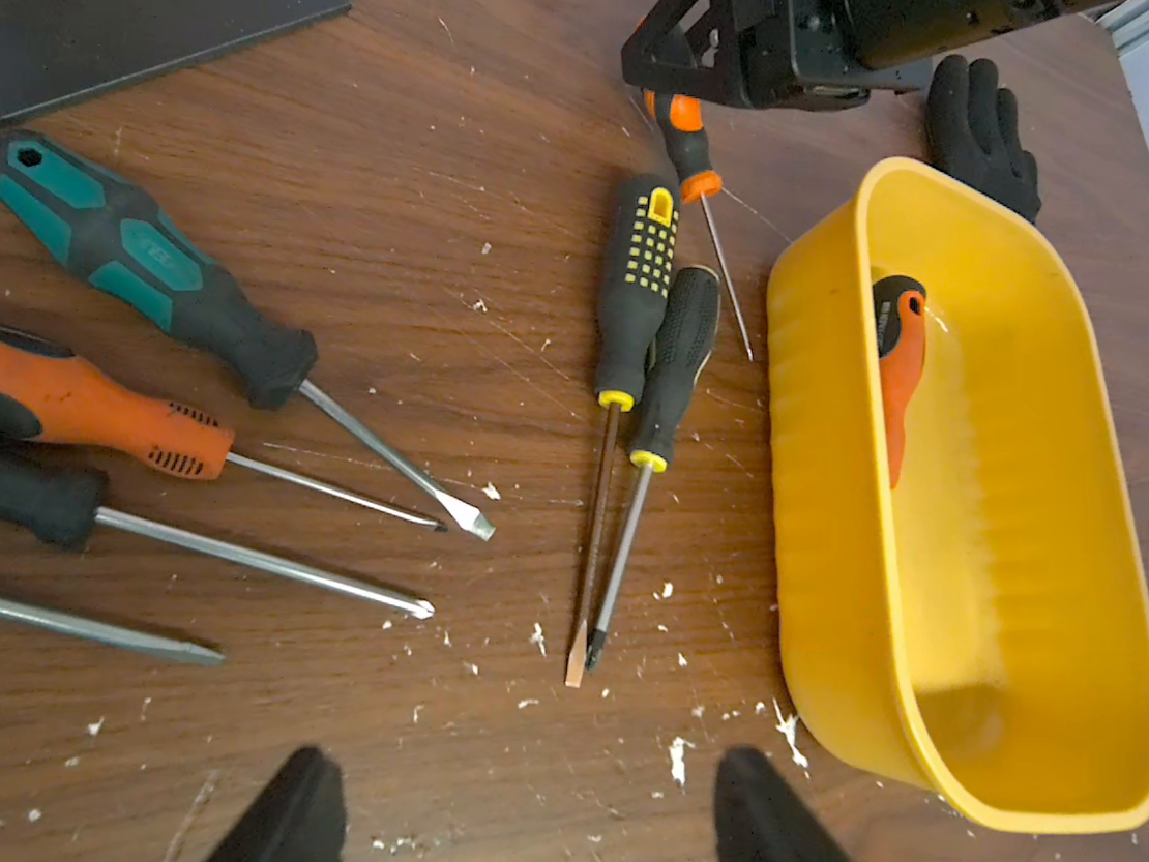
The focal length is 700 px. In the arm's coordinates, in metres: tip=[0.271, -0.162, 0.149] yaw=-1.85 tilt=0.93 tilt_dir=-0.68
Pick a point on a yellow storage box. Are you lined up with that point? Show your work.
Yellow storage box: at (816, 446)
Spot straight below the gripper: (310, 697)
Offset right in the picture ~ 0.183 m
Offset up in the picture ~ 0.083 m
Picture right, in the arm's axes = (cos(yaw), sin(yaw)) = (cos(-1.85), sin(-1.85)) = (-0.276, -0.961)
Picture up, in the arm's axes = (-sin(yaw), cos(yaw)) = (0.961, -0.276)
Move = offset right * picture right + offset up * picture up = 0.183 * (-0.276, -0.961) + 0.083 * (0.961, -0.276) = (0.029, -0.199) m
New position = tip + move = (0.271, -0.162) + (0.029, -0.199) = (0.300, -0.361) m
Length of the move = sqrt(0.029**2 + (-0.199)**2) = 0.201 m
Lined up (within 0.02 m)? 0.201 >= 0.02, so no
